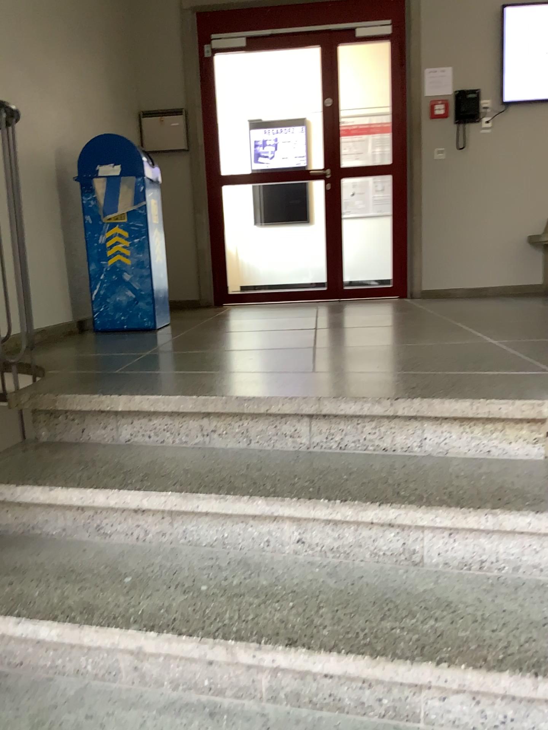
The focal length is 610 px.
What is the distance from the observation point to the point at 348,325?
320cm

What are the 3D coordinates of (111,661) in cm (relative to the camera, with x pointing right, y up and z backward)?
(-34, -64, -128)

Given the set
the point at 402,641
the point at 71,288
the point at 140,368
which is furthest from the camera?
the point at 71,288

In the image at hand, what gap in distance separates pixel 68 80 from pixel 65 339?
1590mm

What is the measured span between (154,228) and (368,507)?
253cm

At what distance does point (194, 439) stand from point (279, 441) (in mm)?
258

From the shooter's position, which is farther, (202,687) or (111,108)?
(111,108)

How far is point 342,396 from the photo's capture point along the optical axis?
1.70 meters

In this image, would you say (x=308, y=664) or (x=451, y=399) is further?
(x=451, y=399)

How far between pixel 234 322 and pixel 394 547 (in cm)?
238

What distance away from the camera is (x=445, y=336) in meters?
2.66

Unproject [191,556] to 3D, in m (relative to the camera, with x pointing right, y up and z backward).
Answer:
(-0.20, -0.48, -1.46)

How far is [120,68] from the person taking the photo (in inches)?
182

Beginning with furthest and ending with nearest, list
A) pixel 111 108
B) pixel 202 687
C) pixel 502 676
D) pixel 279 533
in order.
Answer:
pixel 111 108 > pixel 279 533 > pixel 202 687 > pixel 502 676

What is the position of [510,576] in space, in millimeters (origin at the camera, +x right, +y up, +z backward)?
(513, -473, -1308)

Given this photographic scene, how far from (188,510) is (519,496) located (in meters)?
0.79

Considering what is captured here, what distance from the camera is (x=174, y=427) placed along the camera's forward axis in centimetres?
181

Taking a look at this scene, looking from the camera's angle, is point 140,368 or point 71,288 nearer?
point 140,368

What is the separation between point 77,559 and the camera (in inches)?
58.5

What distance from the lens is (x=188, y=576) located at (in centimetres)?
138

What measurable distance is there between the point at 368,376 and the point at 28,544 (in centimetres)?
109

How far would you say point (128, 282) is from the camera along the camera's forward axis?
3.47 meters

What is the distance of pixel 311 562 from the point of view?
4.59 feet
